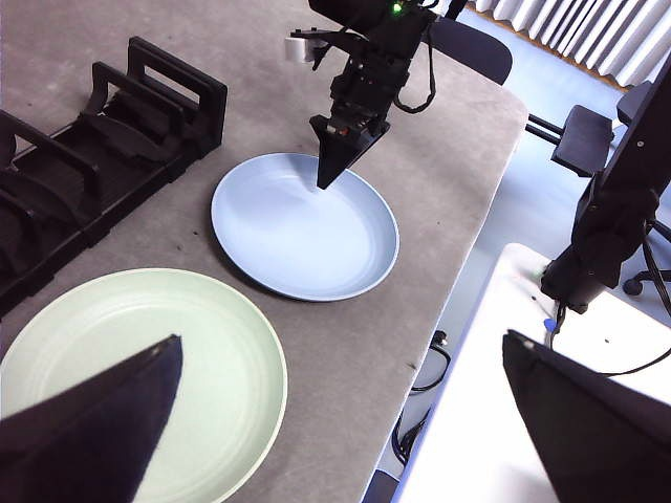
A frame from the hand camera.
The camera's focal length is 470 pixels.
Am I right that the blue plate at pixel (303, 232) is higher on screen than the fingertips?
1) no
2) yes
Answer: 2) yes
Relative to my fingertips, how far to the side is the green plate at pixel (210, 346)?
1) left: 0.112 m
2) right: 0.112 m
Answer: 1) left: 0.112 m
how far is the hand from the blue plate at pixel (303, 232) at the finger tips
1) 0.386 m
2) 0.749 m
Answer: 1) 0.386 m
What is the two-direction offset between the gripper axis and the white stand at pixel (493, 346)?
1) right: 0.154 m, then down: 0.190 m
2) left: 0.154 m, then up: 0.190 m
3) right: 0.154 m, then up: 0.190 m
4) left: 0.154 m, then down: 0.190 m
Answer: 1) right: 0.154 m, then down: 0.190 m
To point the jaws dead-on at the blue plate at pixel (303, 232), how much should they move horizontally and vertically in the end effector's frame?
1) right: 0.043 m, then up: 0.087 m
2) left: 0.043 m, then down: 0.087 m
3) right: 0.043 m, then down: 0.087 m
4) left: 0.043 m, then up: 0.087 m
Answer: 2) left: 0.043 m, then down: 0.087 m
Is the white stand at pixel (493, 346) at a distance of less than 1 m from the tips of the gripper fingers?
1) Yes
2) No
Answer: 1) Yes
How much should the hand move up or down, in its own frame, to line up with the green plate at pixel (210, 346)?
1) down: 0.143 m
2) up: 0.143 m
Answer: 1) down: 0.143 m
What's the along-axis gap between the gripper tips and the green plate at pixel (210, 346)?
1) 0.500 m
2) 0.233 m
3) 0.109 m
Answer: 2) 0.233 m
